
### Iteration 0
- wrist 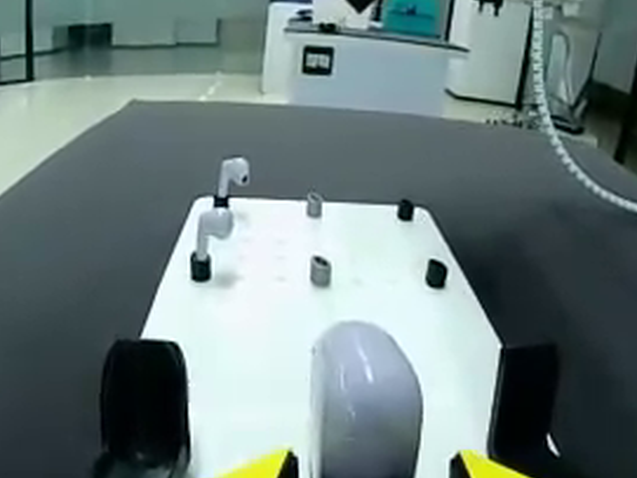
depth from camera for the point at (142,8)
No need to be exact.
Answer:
The point at (142,8) sits about 4.5 metres away.
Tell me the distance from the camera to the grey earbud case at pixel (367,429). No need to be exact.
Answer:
0.1 metres, roughly.

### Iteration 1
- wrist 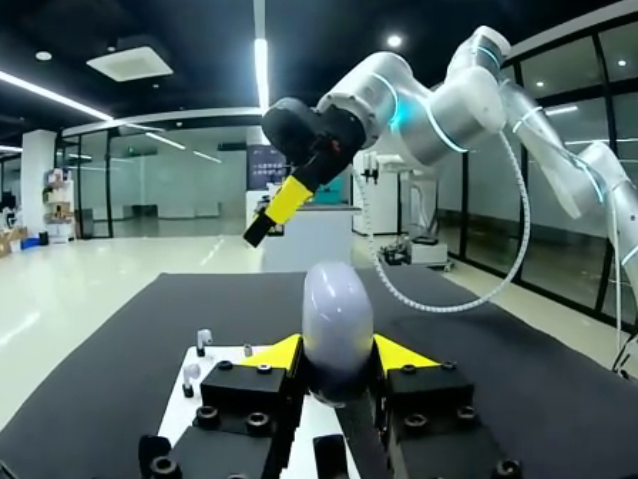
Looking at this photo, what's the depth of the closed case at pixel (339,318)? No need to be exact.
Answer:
Depth: 0.1 metres.

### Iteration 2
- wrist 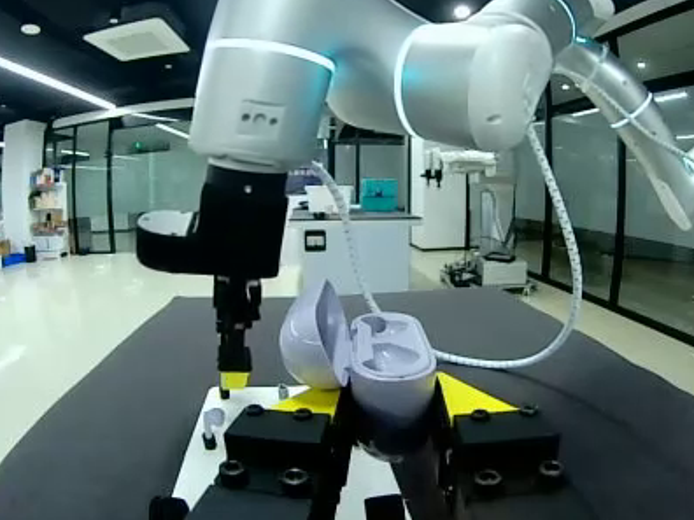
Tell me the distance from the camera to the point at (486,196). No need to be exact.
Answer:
About 3.2 metres.
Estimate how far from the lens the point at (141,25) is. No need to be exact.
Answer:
Close to 2.5 metres.
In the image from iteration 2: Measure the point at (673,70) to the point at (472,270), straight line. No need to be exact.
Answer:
Estimated: 2.5 metres.
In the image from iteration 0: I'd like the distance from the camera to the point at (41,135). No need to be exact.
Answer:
2.8 metres from the camera.
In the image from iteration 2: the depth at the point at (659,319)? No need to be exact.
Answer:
Somewhere near 1.8 metres.
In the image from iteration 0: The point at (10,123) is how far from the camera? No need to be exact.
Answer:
Roughly 3.2 metres from the viewpoint.
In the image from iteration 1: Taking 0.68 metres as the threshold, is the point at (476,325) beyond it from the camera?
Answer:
No
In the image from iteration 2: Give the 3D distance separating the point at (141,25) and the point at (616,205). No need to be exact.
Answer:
That's roughly 4.4 metres.
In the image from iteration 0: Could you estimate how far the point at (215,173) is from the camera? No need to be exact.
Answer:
Depth: 0.4 metres.
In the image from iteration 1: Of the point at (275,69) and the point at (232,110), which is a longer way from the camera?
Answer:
The point at (232,110) is further.
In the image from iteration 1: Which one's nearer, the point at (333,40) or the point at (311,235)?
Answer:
The point at (311,235) is the nearer one.
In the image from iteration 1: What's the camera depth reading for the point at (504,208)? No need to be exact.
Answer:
Maybe 2.7 metres.
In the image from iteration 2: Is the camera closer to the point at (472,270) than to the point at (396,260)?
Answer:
No
